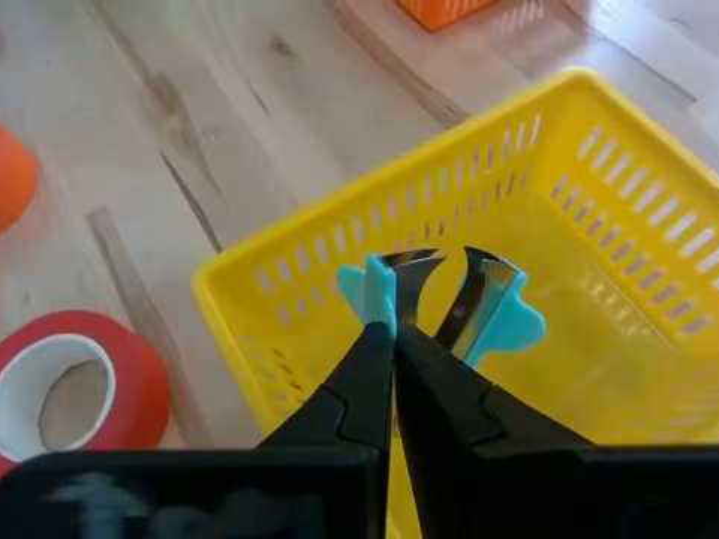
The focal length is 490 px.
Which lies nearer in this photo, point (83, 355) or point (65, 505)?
point (65, 505)

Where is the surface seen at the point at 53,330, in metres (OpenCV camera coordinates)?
(-0.109, 0.022, 0.171)

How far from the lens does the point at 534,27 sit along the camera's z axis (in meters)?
0.262

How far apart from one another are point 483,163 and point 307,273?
0.246 feet

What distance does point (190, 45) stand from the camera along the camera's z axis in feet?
0.876

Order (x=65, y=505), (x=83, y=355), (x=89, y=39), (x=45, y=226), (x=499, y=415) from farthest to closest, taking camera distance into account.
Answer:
1. (x=89, y=39)
2. (x=45, y=226)
3. (x=83, y=355)
4. (x=499, y=415)
5. (x=65, y=505)

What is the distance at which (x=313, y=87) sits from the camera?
24.9 cm

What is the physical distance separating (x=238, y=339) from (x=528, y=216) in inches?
5.27

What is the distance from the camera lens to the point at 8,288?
0.205 m

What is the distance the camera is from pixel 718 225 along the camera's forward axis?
150 millimetres

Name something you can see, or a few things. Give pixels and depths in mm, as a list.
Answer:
- teal staple remover (510, 324): 130 mm
- yellow basket (628, 238): 182 mm

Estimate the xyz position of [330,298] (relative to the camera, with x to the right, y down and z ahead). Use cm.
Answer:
(-1.1, 1.1, 18.7)

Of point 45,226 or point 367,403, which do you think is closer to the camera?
point 367,403

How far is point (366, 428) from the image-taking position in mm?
62

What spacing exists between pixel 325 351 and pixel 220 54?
0.580 feet

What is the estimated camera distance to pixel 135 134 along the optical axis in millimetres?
241

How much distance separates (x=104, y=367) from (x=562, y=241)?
0.191m

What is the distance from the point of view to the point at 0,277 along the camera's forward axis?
208 millimetres
